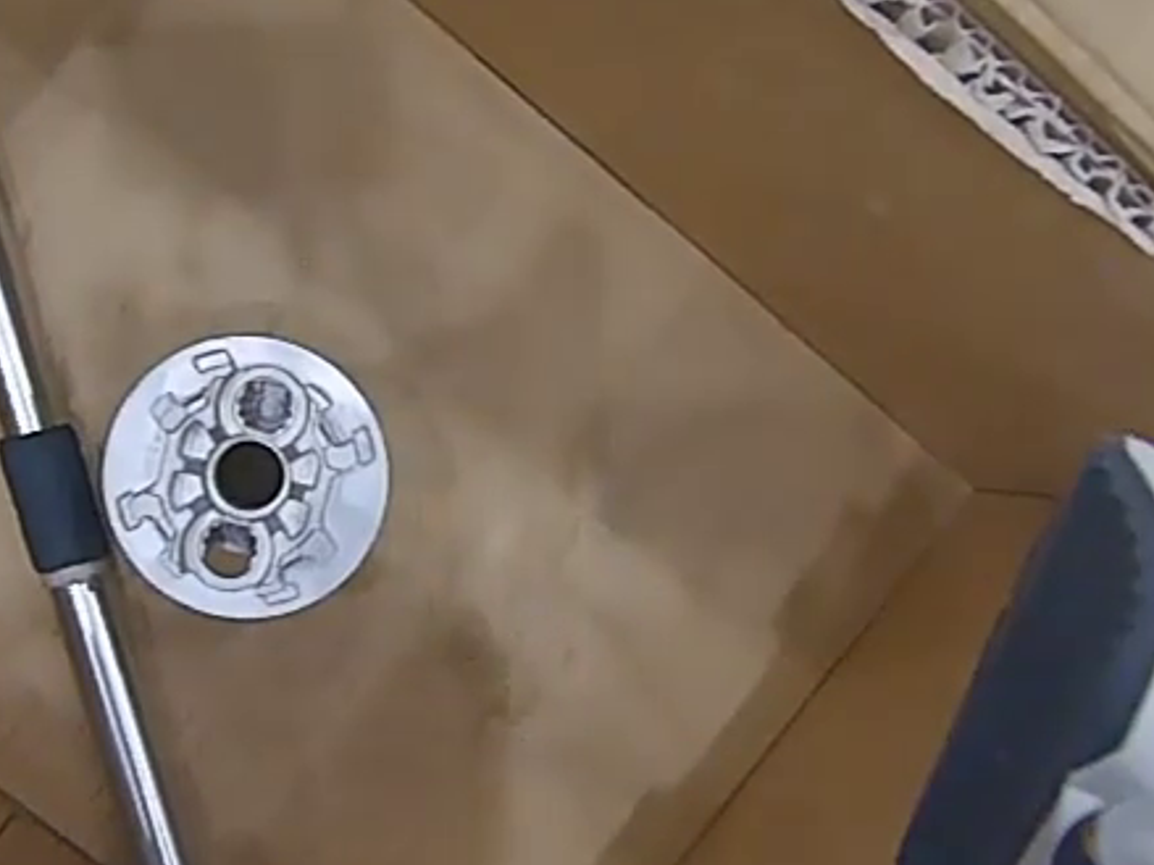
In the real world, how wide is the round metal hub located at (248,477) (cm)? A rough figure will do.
The round metal hub located at (248,477): about 6 centimetres.
